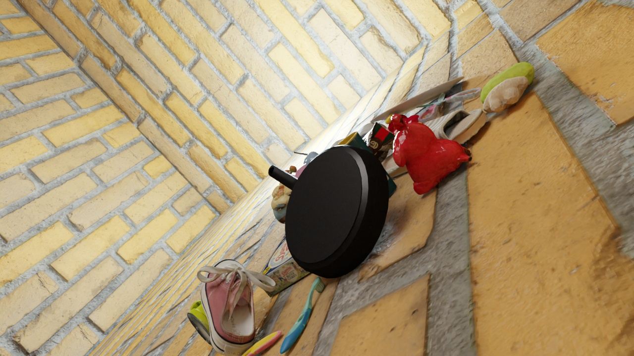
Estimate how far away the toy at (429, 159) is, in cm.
65.4
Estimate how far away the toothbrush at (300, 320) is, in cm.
61.5
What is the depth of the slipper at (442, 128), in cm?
80.9
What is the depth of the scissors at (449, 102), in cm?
94.4
